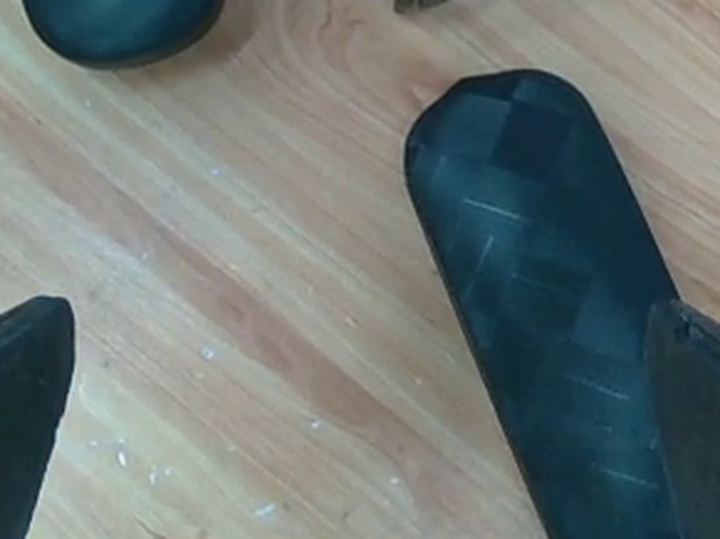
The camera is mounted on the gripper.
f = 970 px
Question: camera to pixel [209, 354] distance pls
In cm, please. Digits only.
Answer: 30.1

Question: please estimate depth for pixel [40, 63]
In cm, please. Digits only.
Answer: 30.6

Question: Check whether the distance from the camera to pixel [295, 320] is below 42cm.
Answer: yep

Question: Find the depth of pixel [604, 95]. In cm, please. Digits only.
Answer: 31.0

